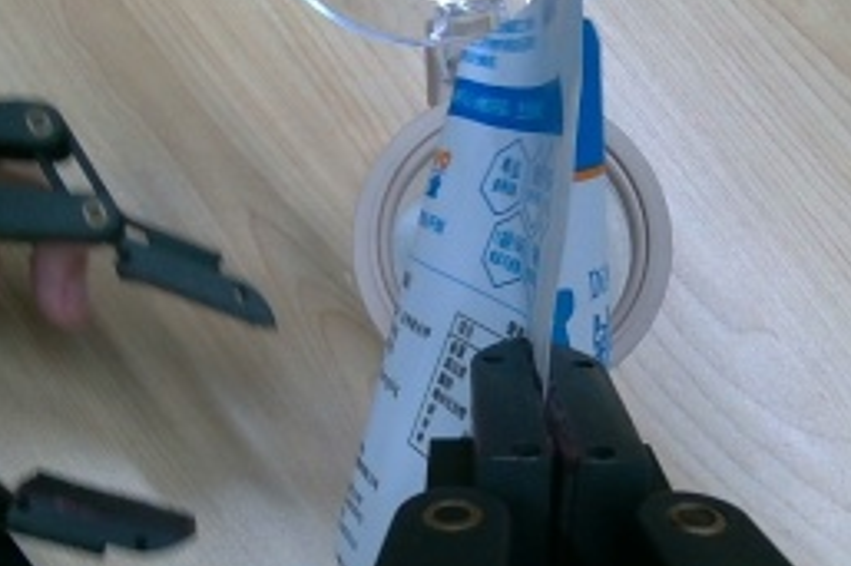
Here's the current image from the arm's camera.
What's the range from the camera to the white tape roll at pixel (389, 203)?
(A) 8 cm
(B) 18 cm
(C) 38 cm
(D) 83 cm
B
